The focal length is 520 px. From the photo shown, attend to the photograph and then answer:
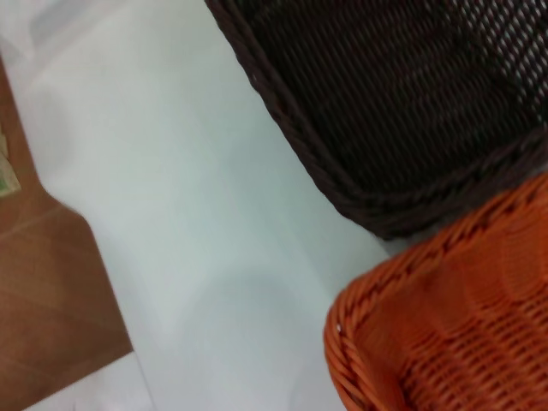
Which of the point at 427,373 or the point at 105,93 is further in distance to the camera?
the point at 105,93

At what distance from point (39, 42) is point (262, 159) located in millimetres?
240

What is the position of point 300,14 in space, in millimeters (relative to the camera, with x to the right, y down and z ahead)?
(17, -151, 408)

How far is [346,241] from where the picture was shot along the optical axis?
1.119 ft

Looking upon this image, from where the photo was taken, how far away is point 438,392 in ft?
0.938

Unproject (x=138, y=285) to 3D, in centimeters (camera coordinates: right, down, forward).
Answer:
(-9.6, 5.4, 35.4)

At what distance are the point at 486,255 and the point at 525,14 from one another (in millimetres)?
180

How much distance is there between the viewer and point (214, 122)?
39.2 centimetres

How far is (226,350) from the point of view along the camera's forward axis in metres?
0.327

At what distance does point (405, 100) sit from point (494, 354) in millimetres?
178

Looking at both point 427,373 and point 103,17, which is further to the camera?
point 103,17

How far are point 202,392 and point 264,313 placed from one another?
0.197ft

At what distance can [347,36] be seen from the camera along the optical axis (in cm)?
39.5

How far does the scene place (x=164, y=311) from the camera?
0.343 m

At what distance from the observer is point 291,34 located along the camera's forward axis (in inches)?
15.87

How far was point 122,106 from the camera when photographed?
1.359 feet

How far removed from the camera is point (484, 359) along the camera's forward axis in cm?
28.9

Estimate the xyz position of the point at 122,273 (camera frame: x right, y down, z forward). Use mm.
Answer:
(-108, 46, 360)

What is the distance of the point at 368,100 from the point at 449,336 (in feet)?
0.560

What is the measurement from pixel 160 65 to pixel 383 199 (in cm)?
25.2
